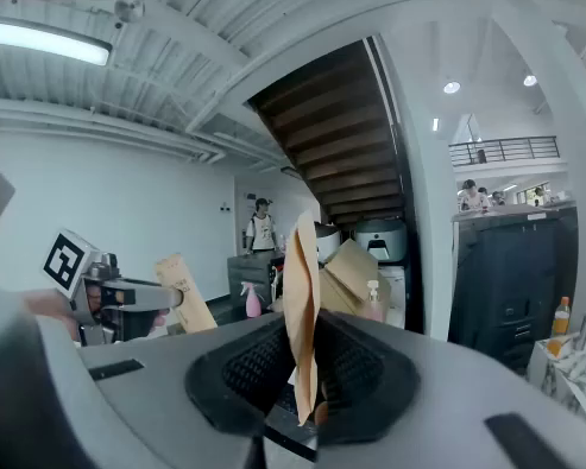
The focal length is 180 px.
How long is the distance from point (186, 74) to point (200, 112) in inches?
16.58

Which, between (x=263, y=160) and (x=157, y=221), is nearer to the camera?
(x=157, y=221)

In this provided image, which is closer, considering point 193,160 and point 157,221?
point 157,221

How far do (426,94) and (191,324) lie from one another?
51.62 inches

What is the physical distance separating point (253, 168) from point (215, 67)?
6.920ft

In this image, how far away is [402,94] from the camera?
811mm

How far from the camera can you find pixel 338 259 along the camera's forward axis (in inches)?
34.44

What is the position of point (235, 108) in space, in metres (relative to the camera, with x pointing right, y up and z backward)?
(-0.650, 1.352, -1.651)

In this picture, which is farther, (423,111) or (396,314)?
(396,314)

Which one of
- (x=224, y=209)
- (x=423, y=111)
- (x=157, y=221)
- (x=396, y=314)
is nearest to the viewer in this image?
(x=423, y=111)

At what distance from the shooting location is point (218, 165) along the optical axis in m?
2.811

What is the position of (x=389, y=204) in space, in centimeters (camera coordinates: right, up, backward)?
(144.5, 43.3, -243.5)

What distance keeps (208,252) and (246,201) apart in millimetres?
1158

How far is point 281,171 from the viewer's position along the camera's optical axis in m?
3.499

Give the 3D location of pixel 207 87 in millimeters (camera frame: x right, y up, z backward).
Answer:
(-938, 1512, -1446)

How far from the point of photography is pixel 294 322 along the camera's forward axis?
0.094m

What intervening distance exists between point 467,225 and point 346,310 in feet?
2.649

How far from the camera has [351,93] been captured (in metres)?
1.333

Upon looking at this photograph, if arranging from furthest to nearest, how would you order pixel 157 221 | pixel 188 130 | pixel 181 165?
pixel 181 165 > pixel 157 221 > pixel 188 130

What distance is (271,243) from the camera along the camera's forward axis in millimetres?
2979

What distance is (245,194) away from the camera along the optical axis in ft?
10.647

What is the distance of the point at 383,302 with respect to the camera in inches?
35.91

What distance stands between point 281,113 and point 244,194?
5.687ft
